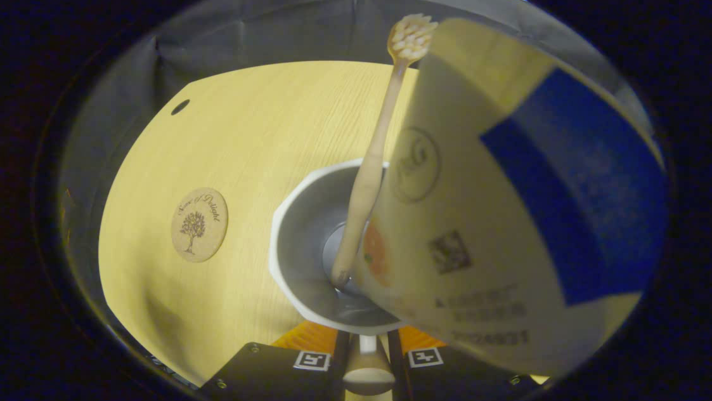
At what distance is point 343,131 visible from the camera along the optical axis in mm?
221

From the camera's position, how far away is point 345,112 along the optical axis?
23.5cm

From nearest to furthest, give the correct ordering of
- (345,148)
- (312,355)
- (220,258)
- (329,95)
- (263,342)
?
(312,355), (263,342), (220,258), (345,148), (329,95)

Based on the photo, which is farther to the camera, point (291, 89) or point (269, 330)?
point (291, 89)

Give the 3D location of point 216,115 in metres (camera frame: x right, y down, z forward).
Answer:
(-0.229, -0.160, 0.248)

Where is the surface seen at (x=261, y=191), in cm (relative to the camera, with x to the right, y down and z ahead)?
(-9.4, -1.0, 19.0)

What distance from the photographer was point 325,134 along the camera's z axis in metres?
0.22

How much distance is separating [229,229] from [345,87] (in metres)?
0.26

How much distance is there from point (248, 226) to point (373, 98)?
0.23m

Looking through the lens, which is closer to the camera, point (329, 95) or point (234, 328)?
point (234, 328)

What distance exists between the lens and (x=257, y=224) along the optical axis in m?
0.18

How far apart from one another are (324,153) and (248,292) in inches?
6.73

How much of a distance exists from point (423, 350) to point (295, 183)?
7.19 inches

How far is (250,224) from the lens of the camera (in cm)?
17.6

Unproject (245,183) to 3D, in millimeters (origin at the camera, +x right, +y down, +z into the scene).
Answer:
(-117, -22, 194)

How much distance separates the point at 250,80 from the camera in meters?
0.29

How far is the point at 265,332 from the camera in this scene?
0.435 feet

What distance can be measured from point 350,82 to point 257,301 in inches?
13.40

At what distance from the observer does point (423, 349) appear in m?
0.06

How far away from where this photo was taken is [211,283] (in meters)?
0.15

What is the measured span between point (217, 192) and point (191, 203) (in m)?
0.04

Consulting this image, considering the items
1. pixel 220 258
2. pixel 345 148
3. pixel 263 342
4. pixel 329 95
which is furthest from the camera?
pixel 329 95

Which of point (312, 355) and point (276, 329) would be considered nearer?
point (312, 355)
